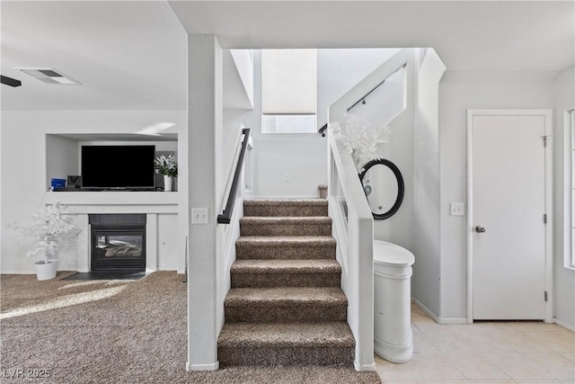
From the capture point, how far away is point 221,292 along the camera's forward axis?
7.27 feet

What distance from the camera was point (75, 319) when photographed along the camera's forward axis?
2.86 metres

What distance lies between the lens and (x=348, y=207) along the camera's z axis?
2.36 m

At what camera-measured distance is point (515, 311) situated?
282 centimetres

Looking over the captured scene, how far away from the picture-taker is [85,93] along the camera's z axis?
3.62 m

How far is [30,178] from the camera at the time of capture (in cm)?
441

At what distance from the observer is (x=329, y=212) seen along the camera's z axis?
10.6 ft

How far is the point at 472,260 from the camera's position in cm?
282

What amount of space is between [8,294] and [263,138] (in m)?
3.90

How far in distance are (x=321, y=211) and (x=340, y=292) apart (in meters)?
1.07

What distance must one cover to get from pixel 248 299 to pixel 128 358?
1017 millimetres

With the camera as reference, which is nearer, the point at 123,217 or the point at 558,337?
the point at 558,337

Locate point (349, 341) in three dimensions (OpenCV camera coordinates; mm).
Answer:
(452, 1079, 2055)

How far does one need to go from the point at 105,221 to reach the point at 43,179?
112cm

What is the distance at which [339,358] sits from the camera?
206 cm

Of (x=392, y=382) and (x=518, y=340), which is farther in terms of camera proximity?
(x=518, y=340)

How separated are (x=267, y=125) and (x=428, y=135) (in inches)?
93.6

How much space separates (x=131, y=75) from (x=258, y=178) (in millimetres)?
2133

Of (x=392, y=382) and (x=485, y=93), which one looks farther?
(x=485, y=93)

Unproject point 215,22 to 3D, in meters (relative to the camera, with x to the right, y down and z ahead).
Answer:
(-0.48, -1.13, 1.89)

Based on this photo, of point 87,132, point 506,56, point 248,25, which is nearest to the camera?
point 248,25

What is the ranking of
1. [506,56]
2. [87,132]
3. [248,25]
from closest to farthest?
1. [248,25]
2. [506,56]
3. [87,132]

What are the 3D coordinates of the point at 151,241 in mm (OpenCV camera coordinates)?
(-2163, 785, 4512)
